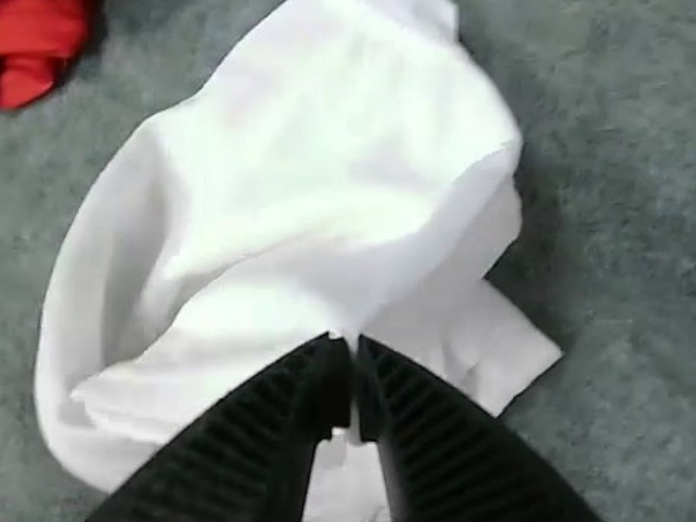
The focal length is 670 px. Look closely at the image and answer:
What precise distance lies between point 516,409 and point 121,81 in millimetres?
202

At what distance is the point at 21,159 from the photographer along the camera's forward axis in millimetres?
297

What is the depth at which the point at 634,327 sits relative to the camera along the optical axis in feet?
0.694

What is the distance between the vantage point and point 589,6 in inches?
8.62

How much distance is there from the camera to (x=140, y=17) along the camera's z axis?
0.280 metres

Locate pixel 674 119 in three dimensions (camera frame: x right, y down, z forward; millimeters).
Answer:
(104, -45, 210)

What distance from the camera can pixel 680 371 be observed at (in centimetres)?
20.7

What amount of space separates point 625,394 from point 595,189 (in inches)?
2.62

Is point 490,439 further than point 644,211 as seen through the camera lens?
No

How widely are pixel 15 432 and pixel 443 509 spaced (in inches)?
10.19

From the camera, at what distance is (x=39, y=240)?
29.2cm

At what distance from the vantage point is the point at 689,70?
209mm

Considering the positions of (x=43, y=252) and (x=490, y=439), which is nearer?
(x=490, y=439)

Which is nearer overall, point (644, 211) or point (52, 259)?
point (644, 211)

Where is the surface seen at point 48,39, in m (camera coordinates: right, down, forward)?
(-0.123, -0.091, 0.285)

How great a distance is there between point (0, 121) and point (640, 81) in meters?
0.260

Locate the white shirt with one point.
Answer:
(305, 198)

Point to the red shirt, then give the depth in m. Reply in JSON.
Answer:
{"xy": [23, 40], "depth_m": 0.289}

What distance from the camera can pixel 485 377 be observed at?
19.4cm
